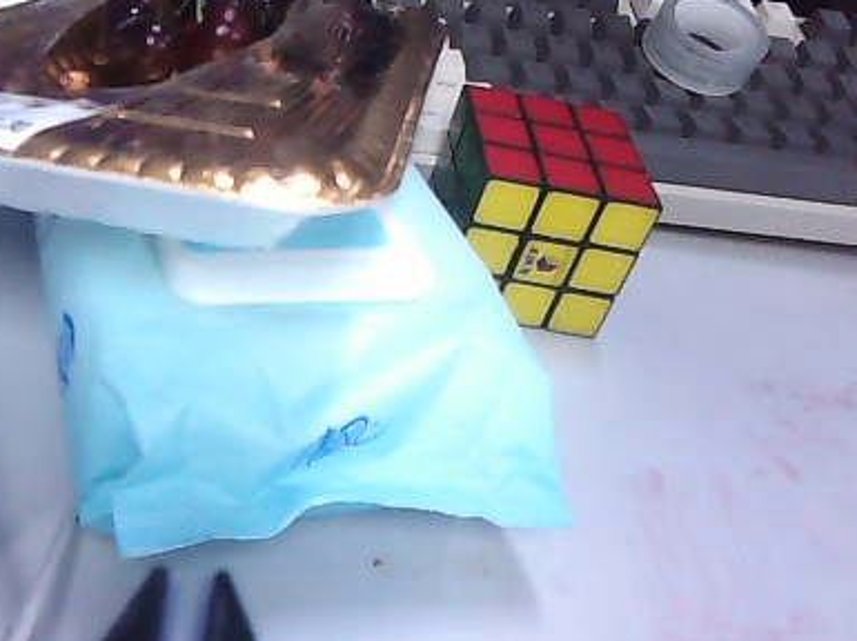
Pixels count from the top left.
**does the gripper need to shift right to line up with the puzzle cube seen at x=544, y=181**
yes

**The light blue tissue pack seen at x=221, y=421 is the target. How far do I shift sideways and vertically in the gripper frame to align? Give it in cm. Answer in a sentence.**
It's 0.6 cm to the left and 7.5 cm down in the gripper's frame.

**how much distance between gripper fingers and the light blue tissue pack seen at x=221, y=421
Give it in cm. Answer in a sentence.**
The distance from the fingertips to the light blue tissue pack seen at x=221, y=421 is 12.6 cm.

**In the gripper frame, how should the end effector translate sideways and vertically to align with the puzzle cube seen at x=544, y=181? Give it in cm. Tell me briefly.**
Go 8.6 cm to the right and 7.3 cm down.

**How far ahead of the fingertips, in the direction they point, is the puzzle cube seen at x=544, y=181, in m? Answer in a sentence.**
The remaining forward travel before the fingers are even with the puzzle cube seen at x=544, y=181 is 0.207 m.

